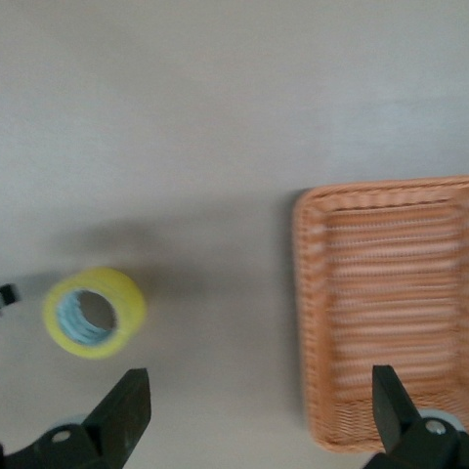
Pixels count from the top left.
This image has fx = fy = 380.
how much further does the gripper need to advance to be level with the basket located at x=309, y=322 286mm from the fingertips.
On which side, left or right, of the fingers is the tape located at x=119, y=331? Left, judging by the image.
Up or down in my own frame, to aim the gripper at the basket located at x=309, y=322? Shift down.
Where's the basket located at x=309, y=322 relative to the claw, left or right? Going by the photo, right.
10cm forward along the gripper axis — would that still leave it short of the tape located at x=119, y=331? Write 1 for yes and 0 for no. 1
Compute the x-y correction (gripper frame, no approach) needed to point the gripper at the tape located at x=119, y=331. Shift 191mm to the left and 92mm down.
